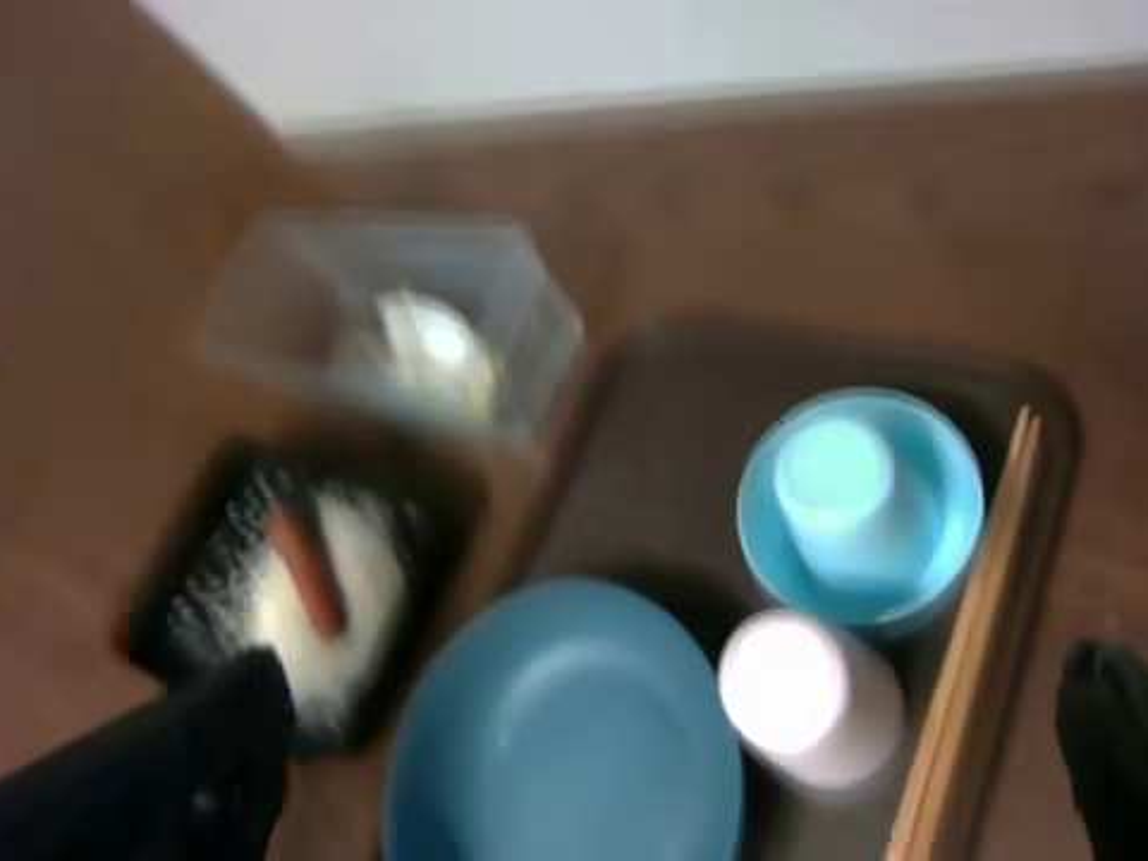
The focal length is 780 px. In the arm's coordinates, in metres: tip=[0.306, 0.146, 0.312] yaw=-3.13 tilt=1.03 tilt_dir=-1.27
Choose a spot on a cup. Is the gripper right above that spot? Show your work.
Cup: pixel (804, 689)
Where the gripper would land: (963, 840)
Gap right in the image ≈ -0.042 m
Gap up in the image ≈ 0.051 m
Image right, in the arm's axes = (cos(yaw), sin(yaw)) = (cos(-3.13), sin(-3.13)) = (-1.000, -0.012)
Image up, in the arm's axes = (-sin(yaw), cos(yaw)) = (0.012, -1.000)
Move = gap right × image right + gap up × image up = -0.042 × (-1.000, -0.012) + 0.051 × (0.012, -1.000) = (0.043, -0.050) m
New position = tip + move = (0.306, 0.146) + (0.043, -0.050) = (0.349, 0.096) m
Length of the move = √(0.043² + (-0.050)²) = 0.066 m
Lined up (within 0.02 m)? 0.066 ≥ 0.02, so no
